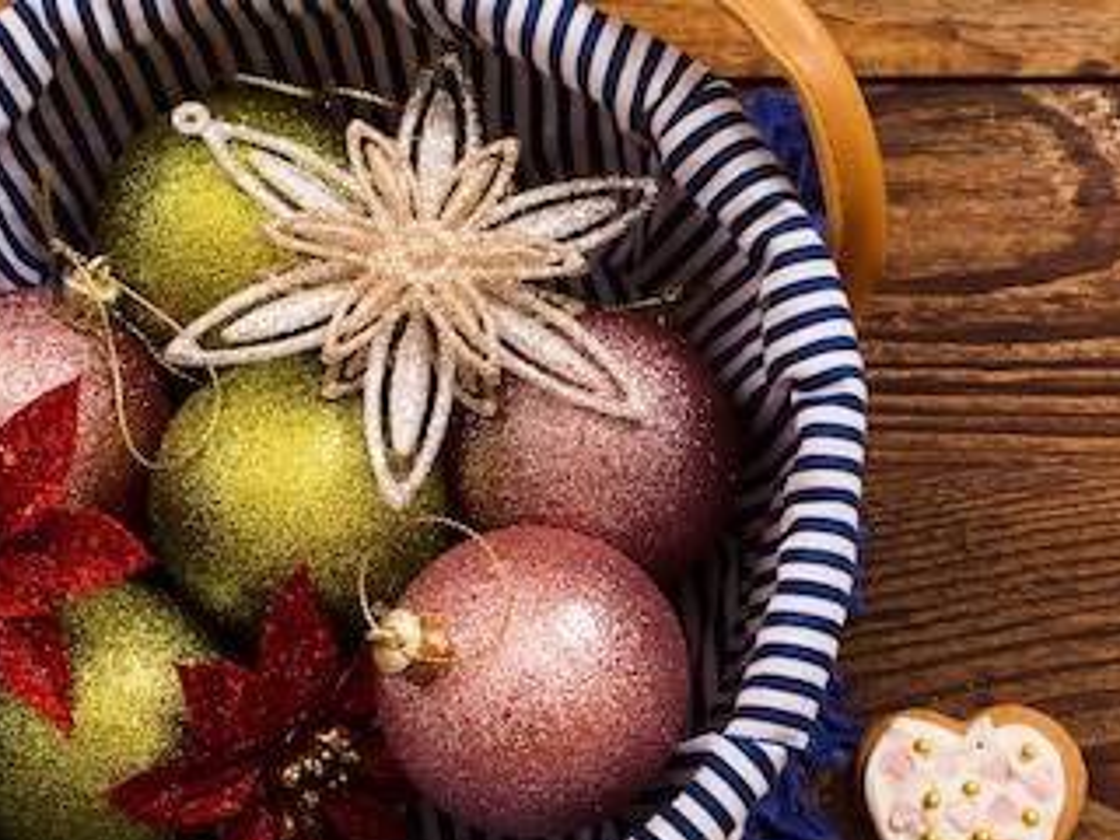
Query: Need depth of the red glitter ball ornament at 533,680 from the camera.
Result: Approximately 66.4 centimeters.
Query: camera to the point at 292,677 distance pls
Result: Looks like 68.1 centimeters.
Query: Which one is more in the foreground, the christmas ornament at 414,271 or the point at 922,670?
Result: The christmas ornament at 414,271 sits closer.
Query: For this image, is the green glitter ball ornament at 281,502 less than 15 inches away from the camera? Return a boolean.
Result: false
